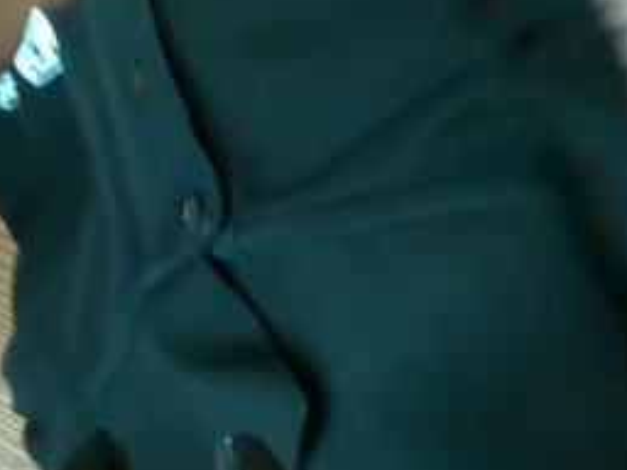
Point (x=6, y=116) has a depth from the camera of 0.281 m.
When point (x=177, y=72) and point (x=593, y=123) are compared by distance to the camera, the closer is point (x=593, y=123).
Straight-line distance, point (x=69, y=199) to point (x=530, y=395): 0.158 m.
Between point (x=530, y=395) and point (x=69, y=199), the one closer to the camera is point (x=530, y=395).
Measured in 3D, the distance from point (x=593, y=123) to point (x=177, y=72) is 0.113 m.
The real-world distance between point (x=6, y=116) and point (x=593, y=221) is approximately 0.201 m.
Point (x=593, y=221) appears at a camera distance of 0.191 m.
